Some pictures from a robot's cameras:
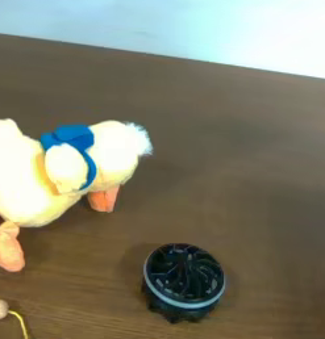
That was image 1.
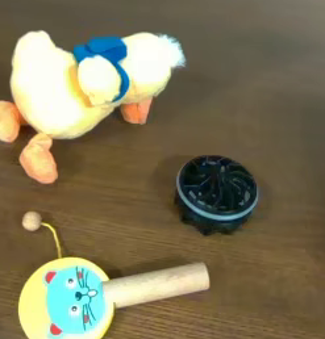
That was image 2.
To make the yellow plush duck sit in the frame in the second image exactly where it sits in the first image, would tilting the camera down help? no
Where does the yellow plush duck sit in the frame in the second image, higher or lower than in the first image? higher
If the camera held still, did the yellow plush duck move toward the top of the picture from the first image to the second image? yes
